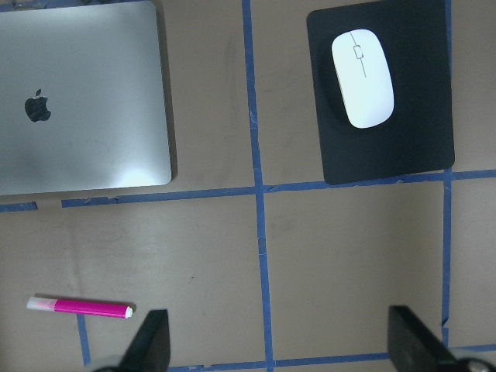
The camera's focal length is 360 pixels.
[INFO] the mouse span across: 59 millimeters.
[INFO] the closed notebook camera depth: 429 millimeters.
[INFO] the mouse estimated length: 112 millimeters.
